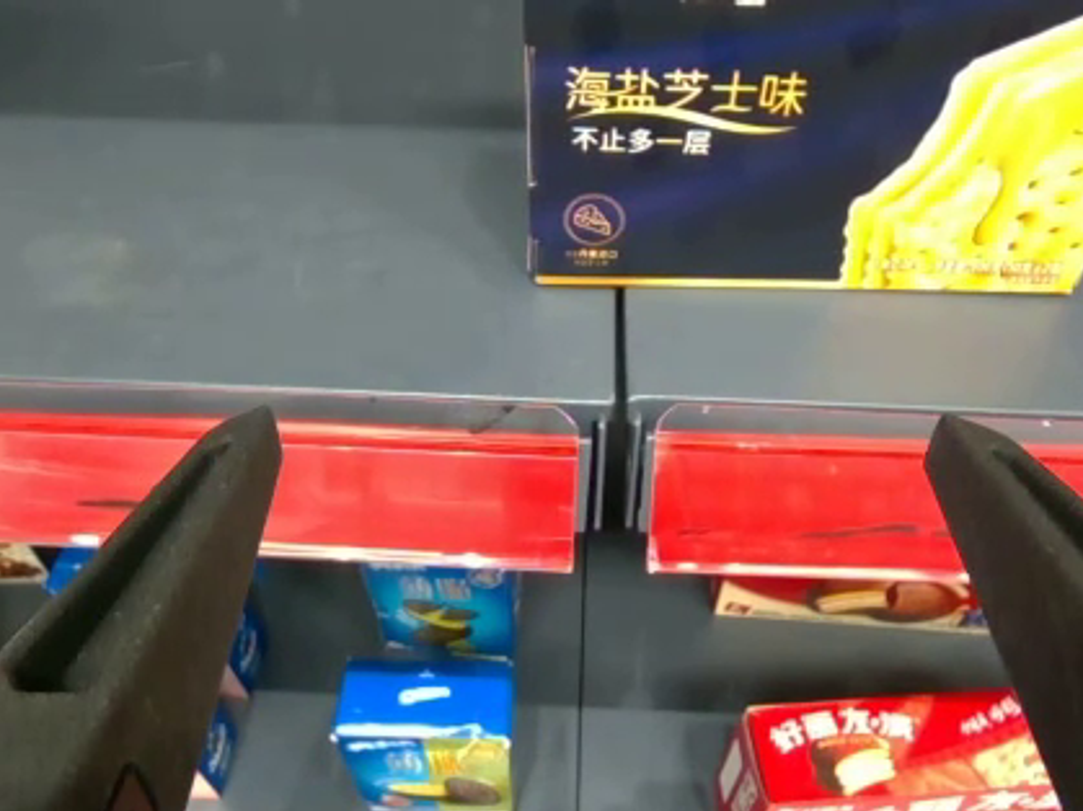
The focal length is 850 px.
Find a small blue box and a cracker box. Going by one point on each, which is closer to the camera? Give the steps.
Small blue box: pixel (425, 714), depth ≈ 46.2 cm
Cracker box: pixel (792, 143), depth ≈ 22.3 cm
Compare the depths: 22.3 < 46.2
Answer: cracker box
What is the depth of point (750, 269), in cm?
25.3
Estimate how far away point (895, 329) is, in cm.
24.8
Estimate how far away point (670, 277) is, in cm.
25.6
